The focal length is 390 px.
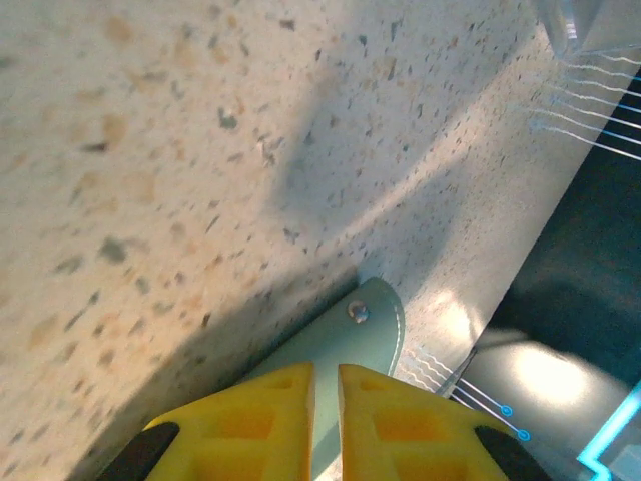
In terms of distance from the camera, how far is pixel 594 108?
0.347 meters

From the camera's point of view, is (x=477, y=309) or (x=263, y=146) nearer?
(x=263, y=146)

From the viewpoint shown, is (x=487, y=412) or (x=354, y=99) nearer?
(x=354, y=99)

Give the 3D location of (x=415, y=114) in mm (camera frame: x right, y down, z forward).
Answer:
(26, -34, 106)

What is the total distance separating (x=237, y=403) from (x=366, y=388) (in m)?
0.025

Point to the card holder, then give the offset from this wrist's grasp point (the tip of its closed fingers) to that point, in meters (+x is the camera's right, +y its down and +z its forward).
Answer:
[371,331], offset (0.014, -0.006, 0.026)

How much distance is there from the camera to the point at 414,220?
0.474 feet

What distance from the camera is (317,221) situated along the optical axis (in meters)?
0.096

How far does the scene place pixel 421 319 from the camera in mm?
235

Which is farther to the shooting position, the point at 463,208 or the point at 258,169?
the point at 463,208

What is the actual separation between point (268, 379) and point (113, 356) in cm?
3.0

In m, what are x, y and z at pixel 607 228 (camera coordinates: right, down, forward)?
(0.408, -0.016, 0.548)

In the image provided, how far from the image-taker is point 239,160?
6.8 cm

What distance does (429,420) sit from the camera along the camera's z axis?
0.068 metres

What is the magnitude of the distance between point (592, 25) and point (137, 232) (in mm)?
199

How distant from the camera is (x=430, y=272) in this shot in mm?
196

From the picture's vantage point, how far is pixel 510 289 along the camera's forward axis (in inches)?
24.74
